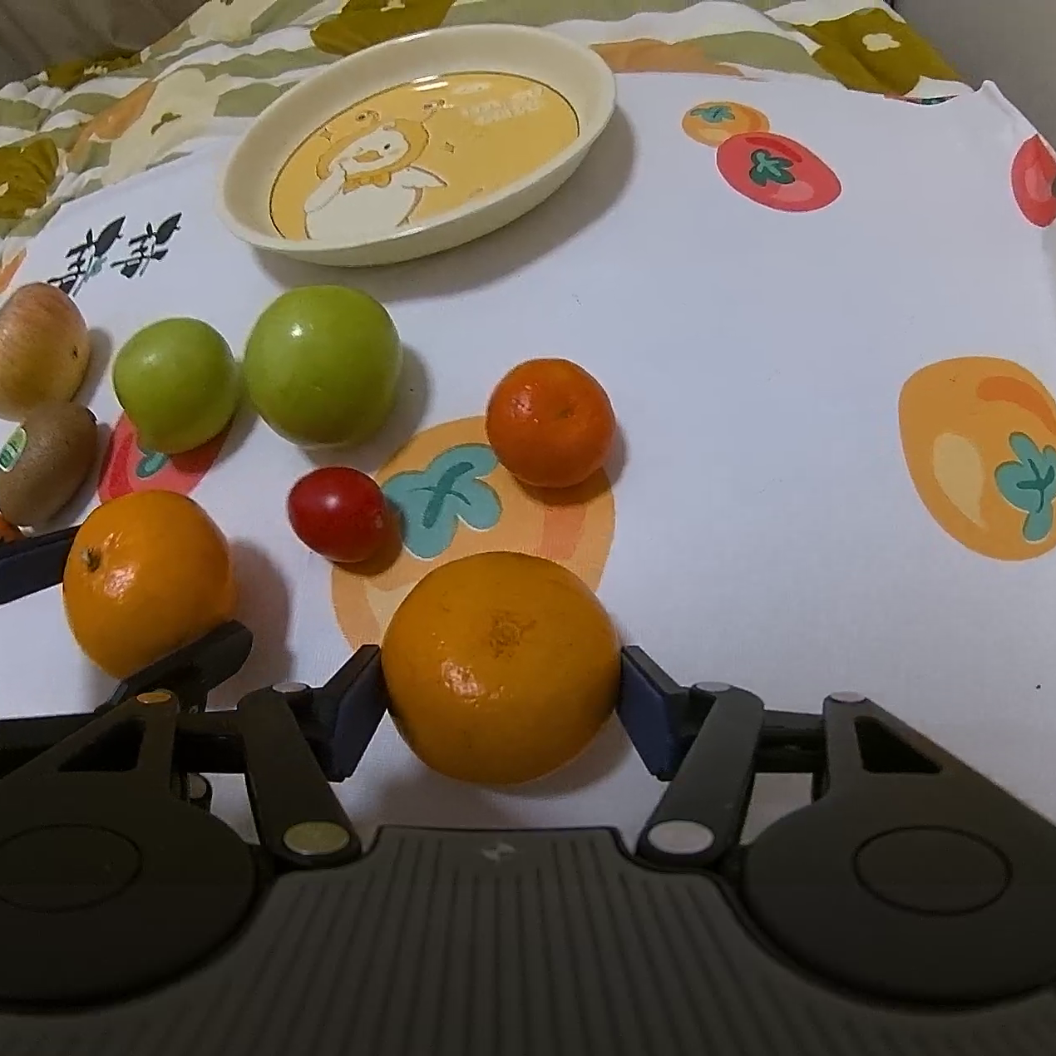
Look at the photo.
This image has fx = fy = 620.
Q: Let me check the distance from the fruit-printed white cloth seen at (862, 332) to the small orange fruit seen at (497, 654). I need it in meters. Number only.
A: 0.184
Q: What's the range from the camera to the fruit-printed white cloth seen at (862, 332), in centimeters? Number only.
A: 19.6
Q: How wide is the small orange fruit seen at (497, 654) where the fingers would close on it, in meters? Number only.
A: 0.049
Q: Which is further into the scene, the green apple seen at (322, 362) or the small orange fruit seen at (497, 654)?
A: green apple
